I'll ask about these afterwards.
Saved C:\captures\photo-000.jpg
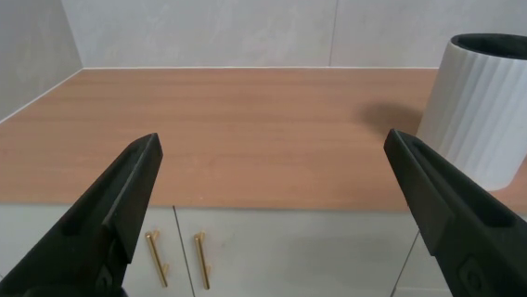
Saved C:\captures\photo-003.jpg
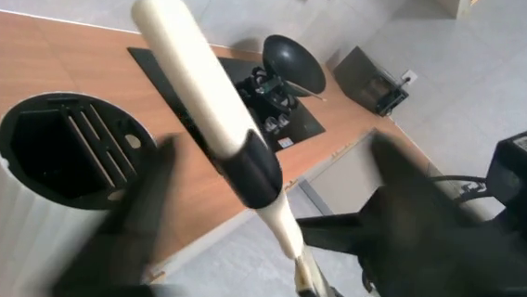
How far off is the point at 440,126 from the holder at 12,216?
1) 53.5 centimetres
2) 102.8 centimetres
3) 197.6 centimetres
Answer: 3
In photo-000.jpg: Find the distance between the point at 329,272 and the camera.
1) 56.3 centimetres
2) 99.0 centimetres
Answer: 1
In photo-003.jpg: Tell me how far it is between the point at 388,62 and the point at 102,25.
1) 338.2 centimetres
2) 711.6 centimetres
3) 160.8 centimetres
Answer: 3
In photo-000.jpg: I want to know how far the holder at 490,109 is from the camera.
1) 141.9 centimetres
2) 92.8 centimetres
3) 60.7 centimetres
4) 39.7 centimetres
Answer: 4
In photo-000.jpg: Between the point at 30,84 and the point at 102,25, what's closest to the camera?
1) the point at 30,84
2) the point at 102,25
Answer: 1
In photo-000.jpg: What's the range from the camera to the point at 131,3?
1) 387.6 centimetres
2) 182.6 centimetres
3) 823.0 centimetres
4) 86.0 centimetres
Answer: 4
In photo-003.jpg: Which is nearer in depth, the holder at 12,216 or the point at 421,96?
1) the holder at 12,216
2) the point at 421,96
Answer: 1
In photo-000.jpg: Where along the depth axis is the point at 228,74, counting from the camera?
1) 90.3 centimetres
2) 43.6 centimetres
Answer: 1
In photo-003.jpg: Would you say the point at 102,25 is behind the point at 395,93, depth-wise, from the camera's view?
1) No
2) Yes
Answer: 1
